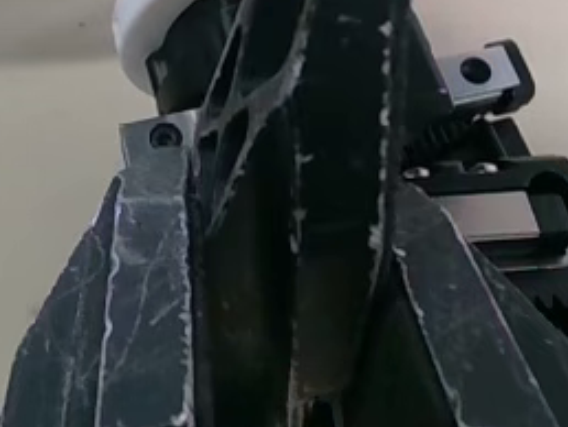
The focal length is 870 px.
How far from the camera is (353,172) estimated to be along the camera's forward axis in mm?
65

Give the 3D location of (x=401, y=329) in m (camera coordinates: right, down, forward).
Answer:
(0.009, 0.009, 0.070)

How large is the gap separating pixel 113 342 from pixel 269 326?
1.6 cm

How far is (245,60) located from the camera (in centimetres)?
7.5

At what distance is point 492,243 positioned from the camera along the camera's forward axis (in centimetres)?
12.3

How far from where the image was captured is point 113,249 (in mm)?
72

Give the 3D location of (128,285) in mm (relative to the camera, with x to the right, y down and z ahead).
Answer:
(-12, 6, 68)

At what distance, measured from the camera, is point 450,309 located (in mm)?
70

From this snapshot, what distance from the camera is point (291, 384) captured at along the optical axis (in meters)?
0.079

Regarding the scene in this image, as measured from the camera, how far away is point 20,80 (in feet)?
0.730

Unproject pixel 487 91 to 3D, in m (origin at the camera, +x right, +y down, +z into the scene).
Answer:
(0.035, -0.021, 0.153)

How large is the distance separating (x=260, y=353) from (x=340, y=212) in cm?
1.8

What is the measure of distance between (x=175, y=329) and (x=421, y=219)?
2.8 cm

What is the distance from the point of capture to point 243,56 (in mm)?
77

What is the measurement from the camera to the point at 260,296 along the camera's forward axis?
0.074 metres
